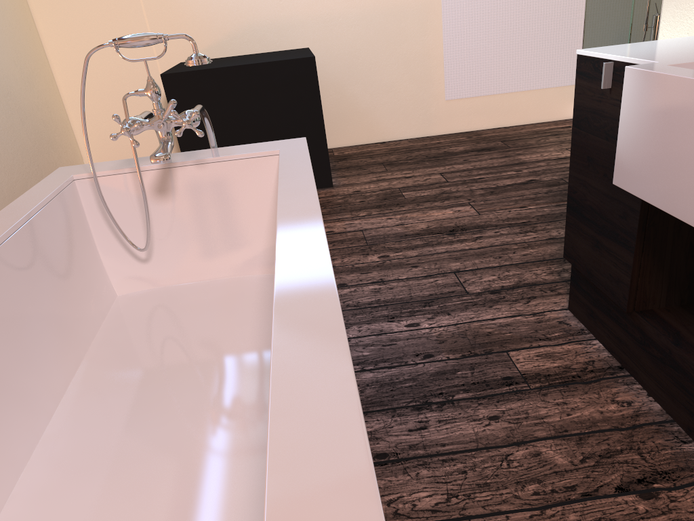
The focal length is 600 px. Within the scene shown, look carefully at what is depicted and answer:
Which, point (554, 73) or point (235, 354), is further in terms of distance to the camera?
point (554, 73)

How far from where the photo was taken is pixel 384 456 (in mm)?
1542

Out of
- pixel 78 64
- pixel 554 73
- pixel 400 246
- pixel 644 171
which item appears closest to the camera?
pixel 644 171

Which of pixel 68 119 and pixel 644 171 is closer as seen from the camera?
pixel 644 171

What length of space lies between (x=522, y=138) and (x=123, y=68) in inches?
116

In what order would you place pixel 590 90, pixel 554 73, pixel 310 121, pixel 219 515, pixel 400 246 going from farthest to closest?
pixel 554 73 > pixel 310 121 > pixel 400 246 > pixel 590 90 > pixel 219 515

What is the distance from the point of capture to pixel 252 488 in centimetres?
108

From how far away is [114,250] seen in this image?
1876 millimetres

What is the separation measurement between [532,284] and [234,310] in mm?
1188

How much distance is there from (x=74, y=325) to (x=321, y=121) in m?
2.34

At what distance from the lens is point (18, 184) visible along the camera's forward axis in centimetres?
352

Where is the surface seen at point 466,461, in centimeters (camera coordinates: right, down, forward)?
(30, 44, 150)

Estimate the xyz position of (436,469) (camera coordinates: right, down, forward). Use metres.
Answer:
(0.22, 0.46, 1.48)

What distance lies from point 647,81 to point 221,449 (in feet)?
3.76

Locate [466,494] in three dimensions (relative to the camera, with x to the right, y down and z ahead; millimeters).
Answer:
(280, 490, 1405)

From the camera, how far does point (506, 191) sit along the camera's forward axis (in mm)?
3340

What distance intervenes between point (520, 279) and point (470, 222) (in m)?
0.68

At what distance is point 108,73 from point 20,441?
3811 millimetres

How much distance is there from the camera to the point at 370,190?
3.63m

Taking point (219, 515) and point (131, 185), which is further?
point (131, 185)

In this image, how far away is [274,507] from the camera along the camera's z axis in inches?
21.0

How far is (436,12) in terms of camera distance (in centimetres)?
441

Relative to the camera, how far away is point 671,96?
1.17 meters
